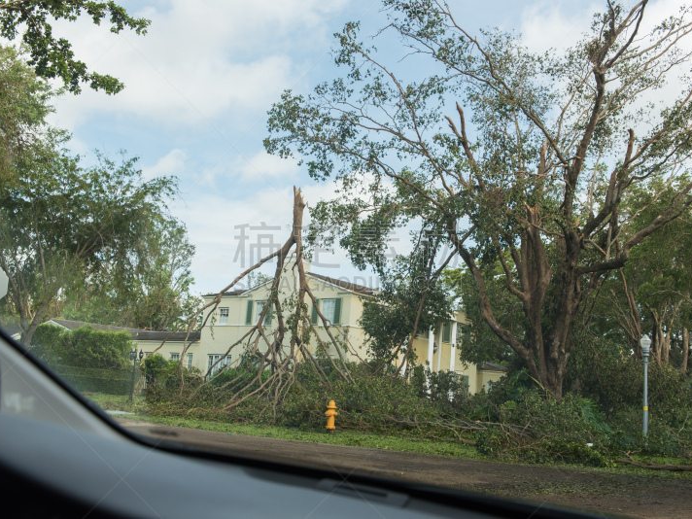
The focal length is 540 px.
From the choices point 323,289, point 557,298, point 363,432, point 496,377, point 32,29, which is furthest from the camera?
point 496,377

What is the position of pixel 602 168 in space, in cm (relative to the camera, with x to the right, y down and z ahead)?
(720, -256, 1529)

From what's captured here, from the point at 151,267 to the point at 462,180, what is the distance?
26.5 ft

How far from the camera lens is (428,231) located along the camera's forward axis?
14.8m

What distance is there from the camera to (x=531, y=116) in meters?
13.4

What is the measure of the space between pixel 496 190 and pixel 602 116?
412cm

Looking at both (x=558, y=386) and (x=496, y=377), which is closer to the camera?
(x=558, y=386)

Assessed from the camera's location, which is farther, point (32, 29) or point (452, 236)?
point (452, 236)

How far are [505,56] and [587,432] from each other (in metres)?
9.02

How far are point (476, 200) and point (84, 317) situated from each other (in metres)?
10.2

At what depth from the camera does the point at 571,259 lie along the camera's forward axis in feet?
46.1

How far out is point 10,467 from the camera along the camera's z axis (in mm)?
503

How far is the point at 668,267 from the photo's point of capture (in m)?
16.4

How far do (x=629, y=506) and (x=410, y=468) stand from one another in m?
2.34

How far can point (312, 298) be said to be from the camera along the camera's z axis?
13431mm

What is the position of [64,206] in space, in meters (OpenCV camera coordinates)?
(-7.17, -1.35, 13.88)

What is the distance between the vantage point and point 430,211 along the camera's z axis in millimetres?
14426

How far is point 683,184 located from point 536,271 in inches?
224

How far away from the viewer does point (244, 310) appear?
25821 millimetres

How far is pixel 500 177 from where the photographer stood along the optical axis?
41.4 feet

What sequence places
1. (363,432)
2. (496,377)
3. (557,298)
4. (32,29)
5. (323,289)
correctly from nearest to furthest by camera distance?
(32,29), (363,432), (557,298), (323,289), (496,377)

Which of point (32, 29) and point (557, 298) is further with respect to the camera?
point (557, 298)

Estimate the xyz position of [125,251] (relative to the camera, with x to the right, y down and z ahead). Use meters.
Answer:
(-5.62, -0.21, 13.90)
